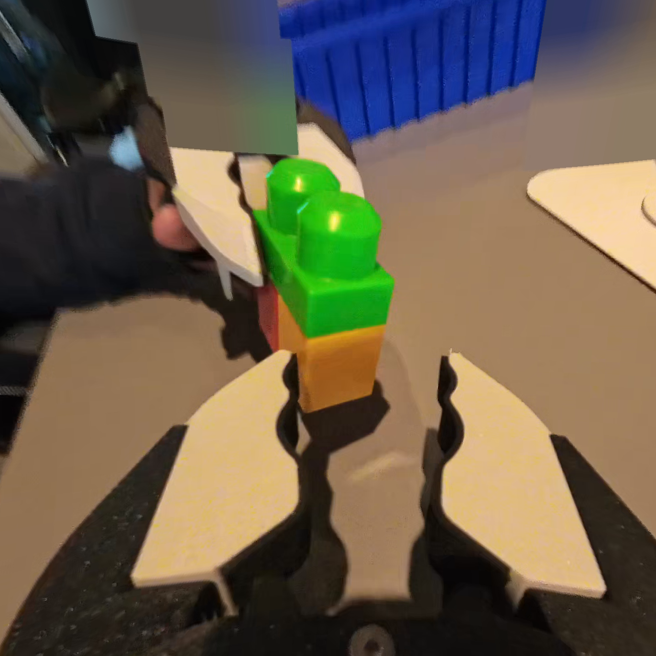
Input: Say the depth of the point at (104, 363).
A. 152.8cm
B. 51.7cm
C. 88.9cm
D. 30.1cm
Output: D
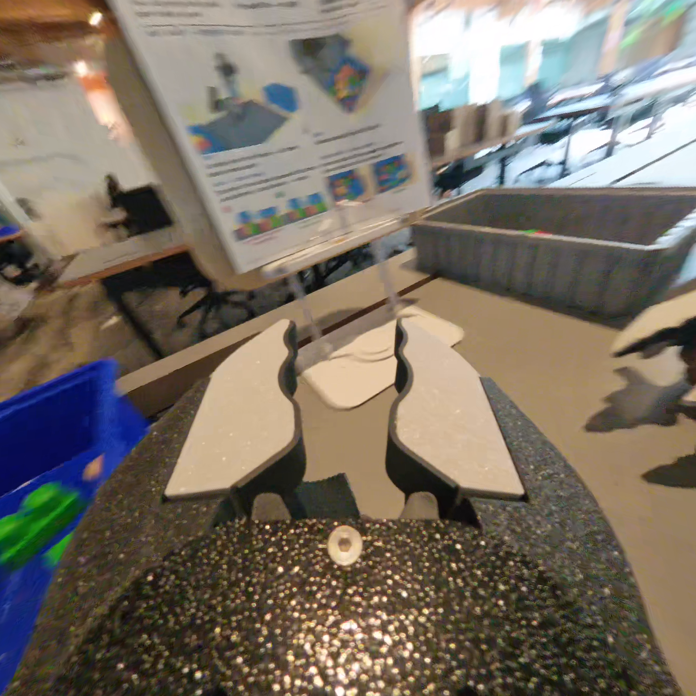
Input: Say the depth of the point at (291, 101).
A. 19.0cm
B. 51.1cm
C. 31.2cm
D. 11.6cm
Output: C
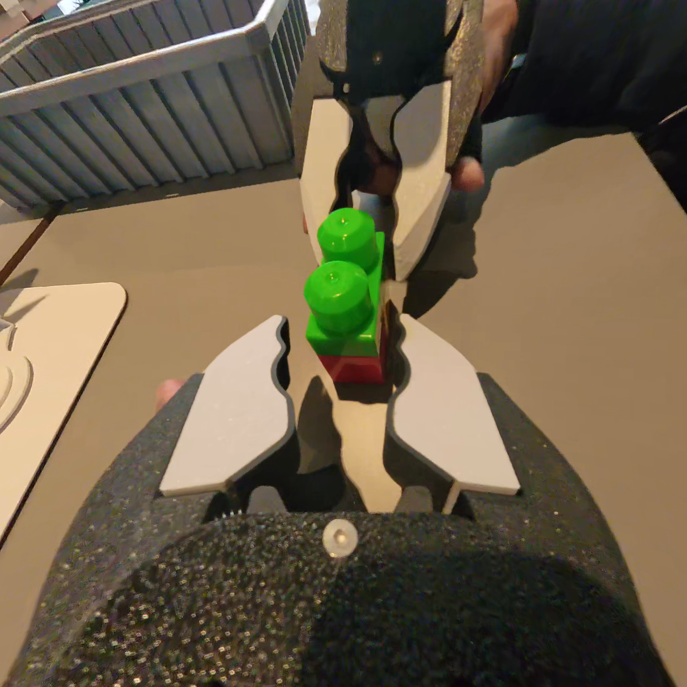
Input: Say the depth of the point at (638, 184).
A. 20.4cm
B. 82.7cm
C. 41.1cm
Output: A
